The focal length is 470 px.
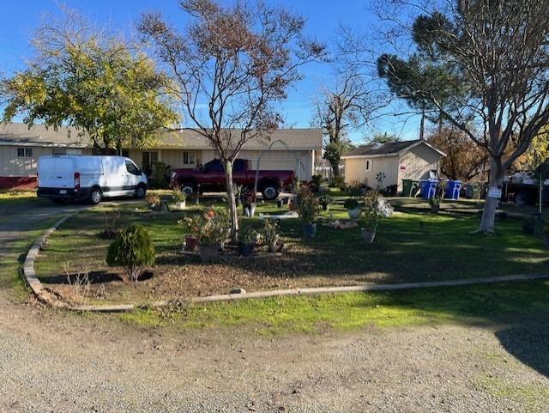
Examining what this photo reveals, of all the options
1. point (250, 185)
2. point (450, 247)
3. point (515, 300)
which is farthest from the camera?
point (250, 185)

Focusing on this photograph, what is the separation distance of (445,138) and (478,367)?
100ft

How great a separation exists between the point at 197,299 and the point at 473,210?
51.1 ft

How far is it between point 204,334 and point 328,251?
486 centimetres

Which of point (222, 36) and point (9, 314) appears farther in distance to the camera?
point (222, 36)

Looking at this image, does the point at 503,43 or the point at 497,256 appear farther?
the point at 503,43

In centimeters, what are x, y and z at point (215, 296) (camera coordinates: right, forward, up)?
(-78, 628, -119)

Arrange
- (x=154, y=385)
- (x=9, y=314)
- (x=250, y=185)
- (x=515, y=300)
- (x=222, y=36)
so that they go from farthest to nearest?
(x=250, y=185)
(x=222, y=36)
(x=515, y=300)
(x=9, y=314)
(x=154, y=385)

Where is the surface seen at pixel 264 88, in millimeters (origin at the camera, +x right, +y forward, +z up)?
(-192, 9242, 2308)

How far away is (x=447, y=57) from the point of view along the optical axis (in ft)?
45.9

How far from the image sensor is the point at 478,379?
13.1 ft

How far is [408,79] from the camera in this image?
45.5ft

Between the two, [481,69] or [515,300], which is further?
[481,69]

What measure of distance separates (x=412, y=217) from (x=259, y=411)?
1314cm

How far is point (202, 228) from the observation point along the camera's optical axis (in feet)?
26.6

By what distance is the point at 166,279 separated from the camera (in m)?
7.12

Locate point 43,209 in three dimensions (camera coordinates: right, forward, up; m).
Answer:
(-8.32, 17.06, -0.09)

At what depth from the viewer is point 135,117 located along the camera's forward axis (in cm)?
2306

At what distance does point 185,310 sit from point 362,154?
28419 millimetres

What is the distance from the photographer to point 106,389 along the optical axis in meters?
3.71

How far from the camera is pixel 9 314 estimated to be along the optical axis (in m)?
5.61

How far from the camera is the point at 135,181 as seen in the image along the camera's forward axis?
2133cm

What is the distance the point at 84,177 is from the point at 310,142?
14944 mm
